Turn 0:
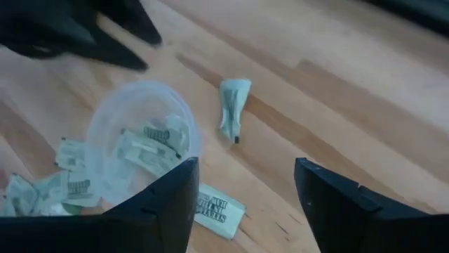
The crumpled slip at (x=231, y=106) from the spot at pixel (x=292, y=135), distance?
0.063 meters
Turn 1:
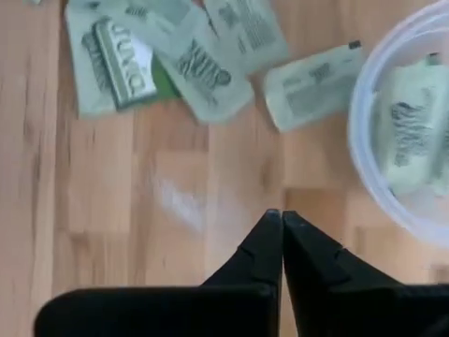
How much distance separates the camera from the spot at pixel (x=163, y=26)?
0.177 meters
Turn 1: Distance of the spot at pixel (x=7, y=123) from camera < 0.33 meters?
Yes
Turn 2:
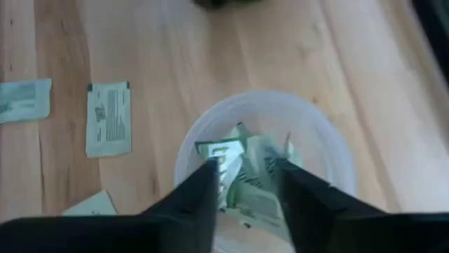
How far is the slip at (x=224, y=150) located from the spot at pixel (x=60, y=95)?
0.154 meters
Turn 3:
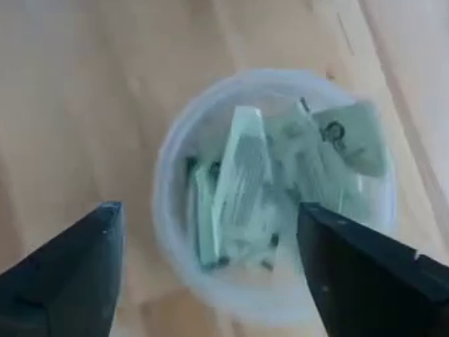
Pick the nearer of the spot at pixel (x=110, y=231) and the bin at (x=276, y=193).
The spot at pixel (x=110, y=231)
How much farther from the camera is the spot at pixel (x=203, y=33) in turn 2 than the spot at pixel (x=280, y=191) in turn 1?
0.038 meters
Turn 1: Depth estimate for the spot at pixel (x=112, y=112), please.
0.181 meters
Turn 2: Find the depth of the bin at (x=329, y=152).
0.193 meters
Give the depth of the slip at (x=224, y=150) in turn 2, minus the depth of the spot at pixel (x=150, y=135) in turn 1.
-0.044 meters
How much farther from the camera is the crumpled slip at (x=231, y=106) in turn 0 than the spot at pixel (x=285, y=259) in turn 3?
0.034 meters
